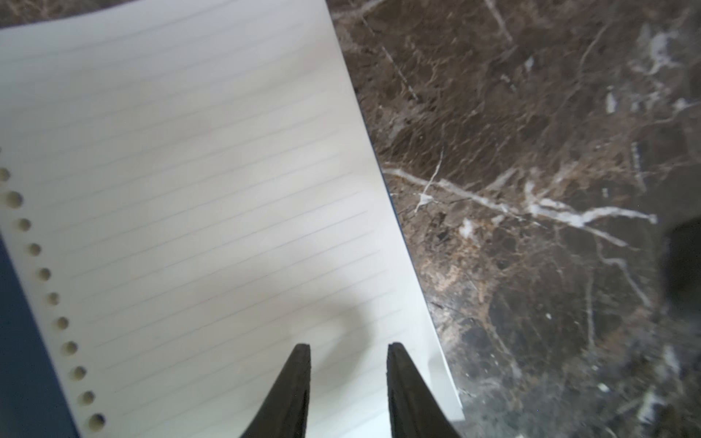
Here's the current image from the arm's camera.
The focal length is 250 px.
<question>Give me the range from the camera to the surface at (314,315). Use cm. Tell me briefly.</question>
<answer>Approximately 11.4 cm.</answer>
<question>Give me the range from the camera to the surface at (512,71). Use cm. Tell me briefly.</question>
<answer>Approximately 13.3 cm.</answer>
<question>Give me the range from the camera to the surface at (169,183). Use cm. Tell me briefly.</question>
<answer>Approximately 10.8 cm.</answer>
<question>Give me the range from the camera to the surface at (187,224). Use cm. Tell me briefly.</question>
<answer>Approximately 10.8 cm.</answer>
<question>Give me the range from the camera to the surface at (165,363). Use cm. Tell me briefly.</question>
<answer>Approximately 10.5 cm.</answer>
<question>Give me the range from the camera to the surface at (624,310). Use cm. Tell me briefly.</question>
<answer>Approximately 13.6 cm.</answer>
